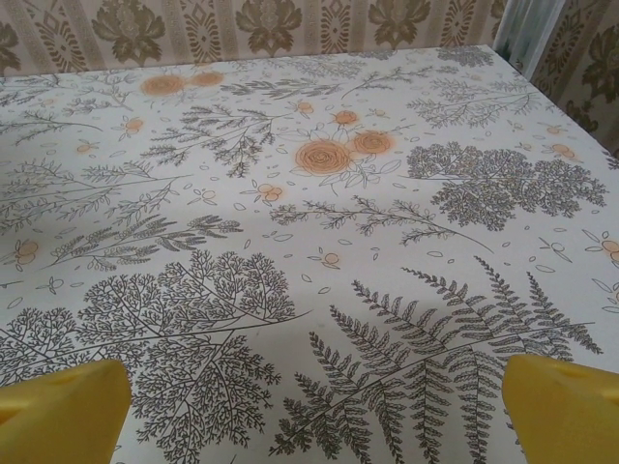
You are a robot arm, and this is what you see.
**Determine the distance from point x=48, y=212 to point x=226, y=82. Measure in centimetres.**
Roughly 19.0 cm in a straight line.

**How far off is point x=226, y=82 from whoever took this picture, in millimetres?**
Depth: 349 mm.

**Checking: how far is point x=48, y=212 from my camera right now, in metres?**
Point x=48, y=212 sits about 0.236 m away.

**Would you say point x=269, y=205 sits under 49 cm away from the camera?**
Yes.

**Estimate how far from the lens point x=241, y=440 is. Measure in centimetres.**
About 15.0 cm from the camera.

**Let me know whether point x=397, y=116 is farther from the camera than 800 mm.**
No.

